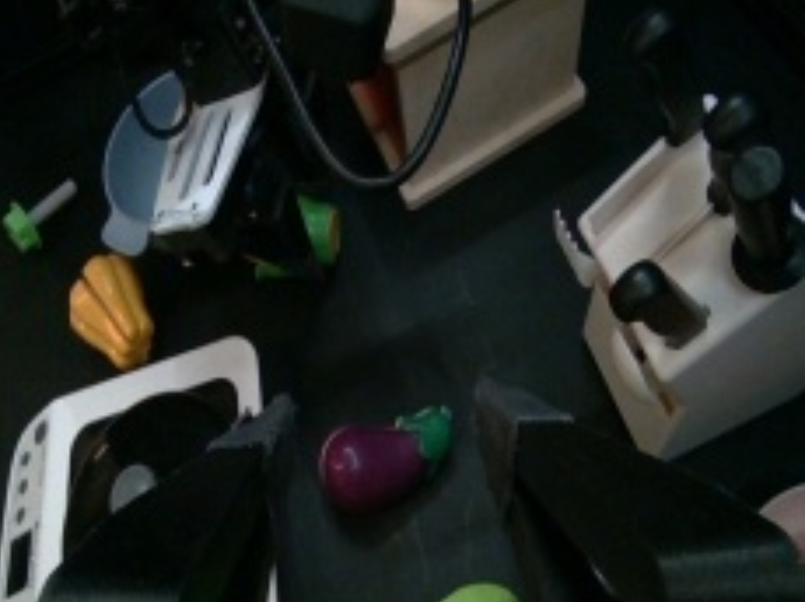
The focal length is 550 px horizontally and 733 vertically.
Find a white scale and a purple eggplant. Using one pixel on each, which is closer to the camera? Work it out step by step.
White scale: pixel (36, 491), depth ≈ 33.7 cm
Purple eggplant: pixel (362, 467), depth ≈ 30.4 cm
Depths: 30.4 < 33.7
Closer to the camera: purple eggplant
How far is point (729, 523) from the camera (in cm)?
7.8
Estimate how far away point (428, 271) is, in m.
0.383
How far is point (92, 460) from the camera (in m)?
0.322
